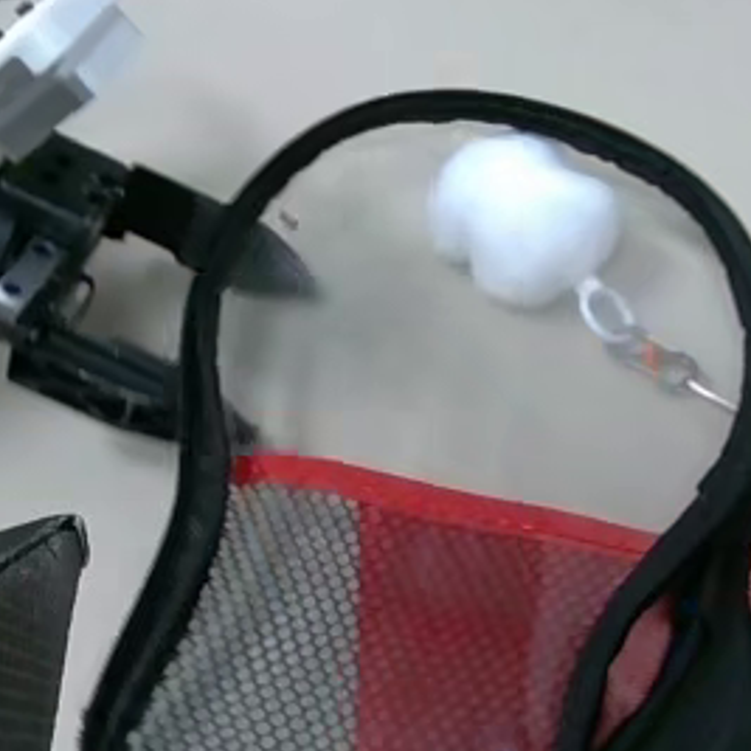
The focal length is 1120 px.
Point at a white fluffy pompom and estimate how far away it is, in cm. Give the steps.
Location: (533, 229)
Edge pixels: (446, 168), (595, 273)
Size in the image = √((595 − 446)² + (273 − 168)²) = 182 px
Real size ≈ 6.6 cm
Depth = focal length × real size / size in the image = 1120 × 6.6 / 182 = 40.6 cm
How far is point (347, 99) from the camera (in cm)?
47.9
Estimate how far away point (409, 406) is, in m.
0.356
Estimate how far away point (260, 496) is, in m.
0.323
